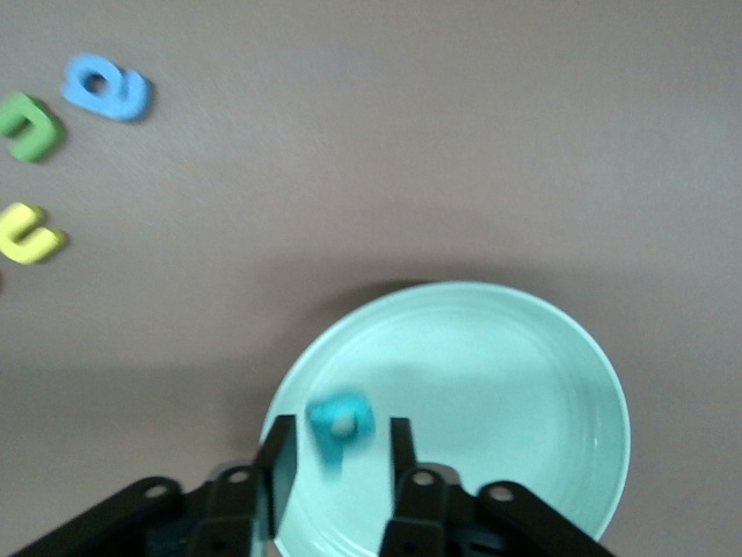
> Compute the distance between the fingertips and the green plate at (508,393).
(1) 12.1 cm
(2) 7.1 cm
1
